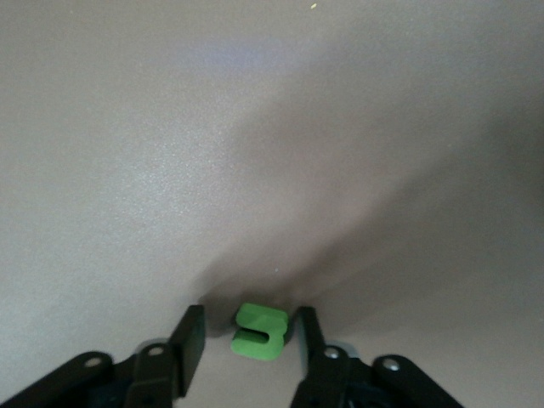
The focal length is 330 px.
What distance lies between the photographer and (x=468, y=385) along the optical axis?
0.15 metres

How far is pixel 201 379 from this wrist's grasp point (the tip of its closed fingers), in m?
0.04

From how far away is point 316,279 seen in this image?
15.1 cm

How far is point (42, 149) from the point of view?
0.15 m

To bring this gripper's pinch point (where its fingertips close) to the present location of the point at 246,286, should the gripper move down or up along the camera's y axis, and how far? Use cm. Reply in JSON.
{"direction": "up", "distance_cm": 2.2}

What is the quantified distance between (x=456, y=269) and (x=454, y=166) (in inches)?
1.77

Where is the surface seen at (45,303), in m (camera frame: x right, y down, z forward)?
(-0.118, 0.051, 0.168)

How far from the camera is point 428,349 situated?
151 mm

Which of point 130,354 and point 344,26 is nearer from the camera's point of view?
point 344,26

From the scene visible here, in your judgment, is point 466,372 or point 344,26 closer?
point 344,26

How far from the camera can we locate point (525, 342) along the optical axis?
14.5 cm

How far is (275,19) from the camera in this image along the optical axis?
0.13m

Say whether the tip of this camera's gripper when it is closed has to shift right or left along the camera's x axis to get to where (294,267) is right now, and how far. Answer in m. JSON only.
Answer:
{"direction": "right", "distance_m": 0.020}

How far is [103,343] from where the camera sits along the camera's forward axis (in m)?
0.17

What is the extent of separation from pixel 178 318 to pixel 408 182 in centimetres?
12.5

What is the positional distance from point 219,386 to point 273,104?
5.51 inches

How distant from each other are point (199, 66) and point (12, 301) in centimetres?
15.5

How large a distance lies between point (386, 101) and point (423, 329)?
103mm

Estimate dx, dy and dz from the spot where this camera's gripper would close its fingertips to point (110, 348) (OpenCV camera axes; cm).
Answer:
(-7.4, 1.5, 0.5)

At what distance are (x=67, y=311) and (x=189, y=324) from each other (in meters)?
0.08

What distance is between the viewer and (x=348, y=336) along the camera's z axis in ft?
0.51

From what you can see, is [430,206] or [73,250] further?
[73,250]

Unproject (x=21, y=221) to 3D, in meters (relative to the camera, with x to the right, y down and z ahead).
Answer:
(-0.125, 0.008, 0.161)

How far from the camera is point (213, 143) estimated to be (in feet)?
0.47

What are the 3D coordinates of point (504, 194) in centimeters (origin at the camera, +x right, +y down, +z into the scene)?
(9.6, -0.5, 13.5)
